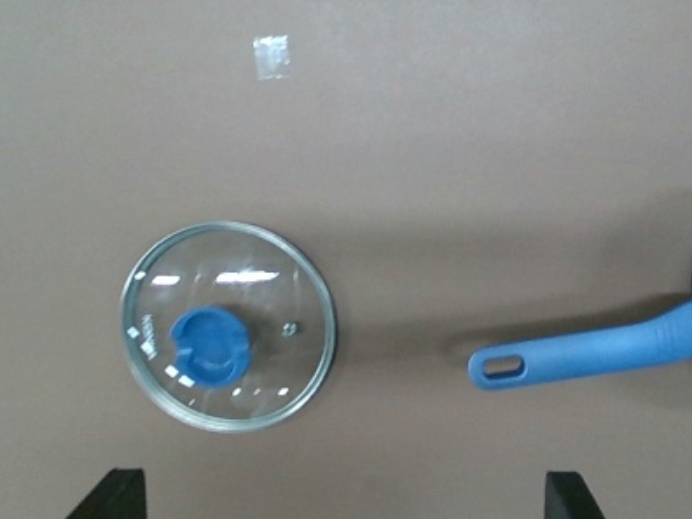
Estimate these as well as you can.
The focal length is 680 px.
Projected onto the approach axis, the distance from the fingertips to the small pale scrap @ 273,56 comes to 352 mm.
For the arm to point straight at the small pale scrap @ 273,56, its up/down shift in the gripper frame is 159 mm up.
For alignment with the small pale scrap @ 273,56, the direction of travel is left.
